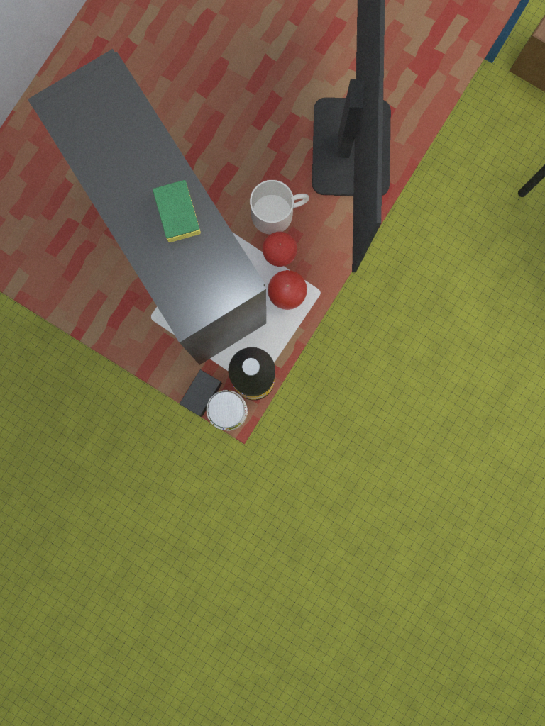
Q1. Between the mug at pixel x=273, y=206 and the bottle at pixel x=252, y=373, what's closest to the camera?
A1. the bottle

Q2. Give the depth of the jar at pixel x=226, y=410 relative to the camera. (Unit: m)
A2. approximately 1.63 m

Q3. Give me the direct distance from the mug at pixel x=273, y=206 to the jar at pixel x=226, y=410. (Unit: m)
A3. approximately 0.47 m

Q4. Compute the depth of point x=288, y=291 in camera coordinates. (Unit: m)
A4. approximately 1.68 m

